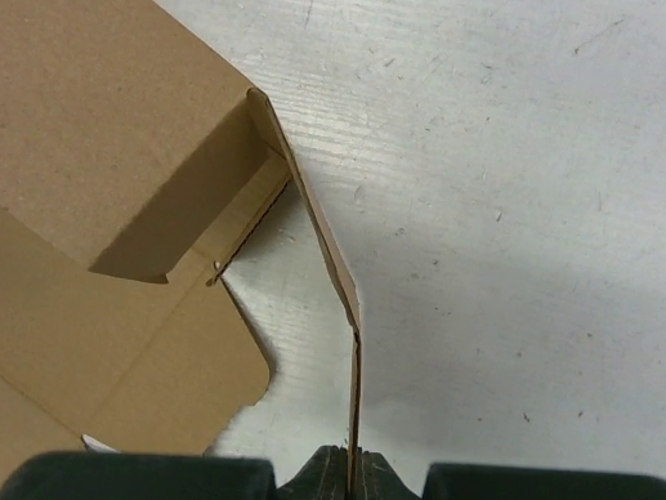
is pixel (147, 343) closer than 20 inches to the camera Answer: Yes
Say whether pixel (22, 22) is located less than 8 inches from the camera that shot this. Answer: Yes
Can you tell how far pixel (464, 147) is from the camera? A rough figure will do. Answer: 7 inches
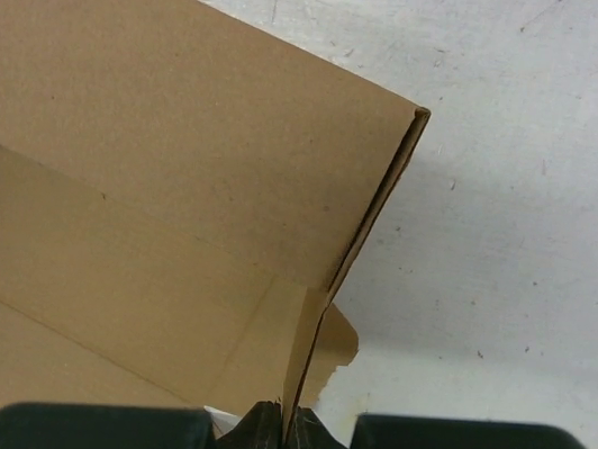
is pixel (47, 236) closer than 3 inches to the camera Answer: No
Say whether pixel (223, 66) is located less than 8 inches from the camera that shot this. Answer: Yes
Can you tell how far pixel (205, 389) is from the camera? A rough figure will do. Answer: 8 inches
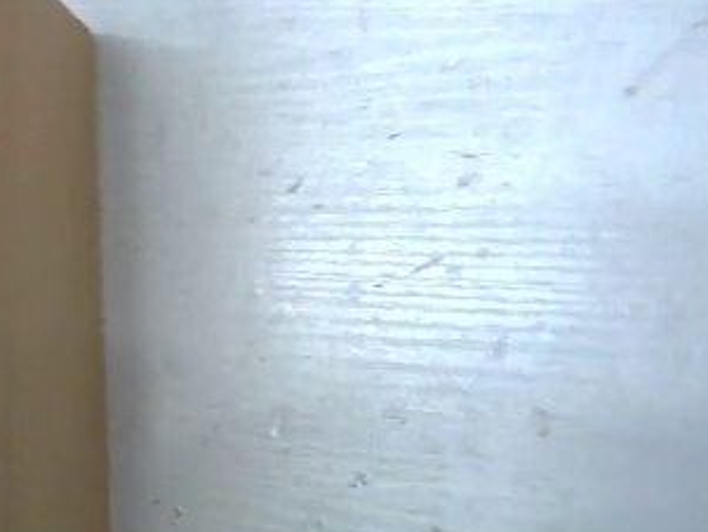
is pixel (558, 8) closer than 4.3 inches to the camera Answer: No
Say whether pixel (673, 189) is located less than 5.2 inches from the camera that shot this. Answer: No
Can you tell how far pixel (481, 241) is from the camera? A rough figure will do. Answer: 7 inches
